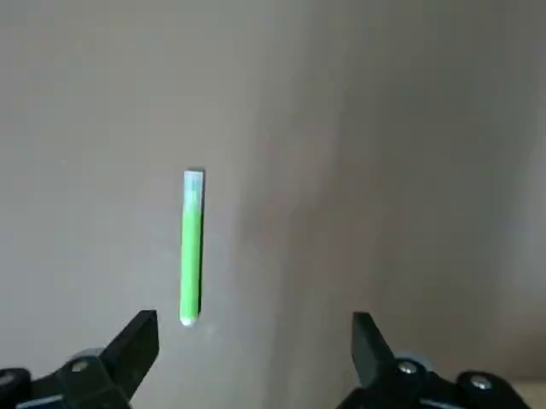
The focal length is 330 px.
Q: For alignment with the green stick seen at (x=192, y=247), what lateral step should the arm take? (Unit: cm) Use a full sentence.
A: For the fingers to line up with the green stick seen at (x=192, y=247), the hand should shift 6.4cm left.
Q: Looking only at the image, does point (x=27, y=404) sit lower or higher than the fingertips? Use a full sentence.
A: Point (x=27, y=404) is lower in the image.
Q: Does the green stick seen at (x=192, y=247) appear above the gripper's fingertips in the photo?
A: Yes.
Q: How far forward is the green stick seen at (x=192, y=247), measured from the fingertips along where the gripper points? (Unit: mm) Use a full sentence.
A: Measured along the approach axis, the fingertips are short of the green stick seen at (x=192, y=247) by 126mm.
